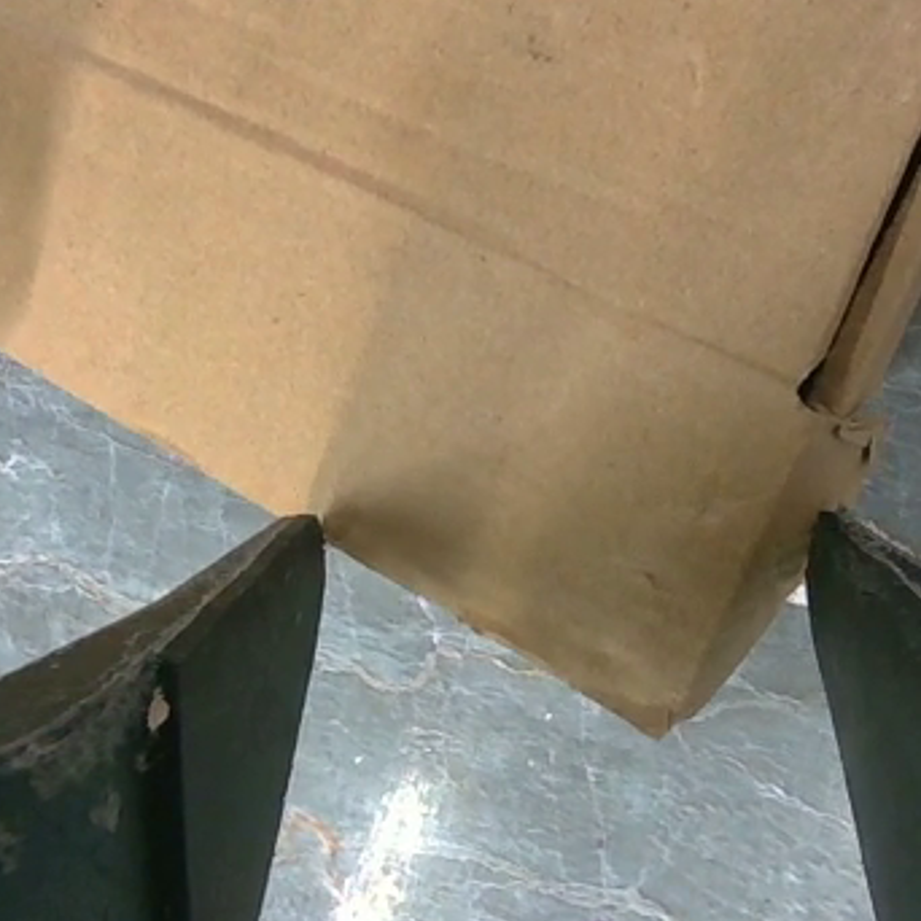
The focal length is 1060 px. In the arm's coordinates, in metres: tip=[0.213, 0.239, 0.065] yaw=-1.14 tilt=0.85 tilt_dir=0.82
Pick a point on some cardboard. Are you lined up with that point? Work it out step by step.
Cardboard: pixel (469, 149)
Where the gripper would land, going straight down: (561, 542)
Offset right in the picture ≈ -0.010 m
Offset up in the picture ≈ 0.054 m
Picture right, in the arm's axes = (cos(yaw), sin(yaw)) = (cos(-1.14), sin(-1.14)) = (0.418, -0.909)
Picture up, in the arm's axes = (-sin(yaw), cos(yaw)) = (0.909, 0.418)
Move = offset right × picture right + offset up × picture up = -0.010 × (0.418, -0.909) + 0.054 × (0.909, 0.418) = (0.045, 0.032) m
Goal = tip + move = (0.213, 0.239) + (0.045, 0.032) = (0.258, 0.271) m
Distance to move = √(0.045² + 0.032²) = 0.055 m
Lined up (within 0.02 m)? 0.055 ≥ 0.02, so no
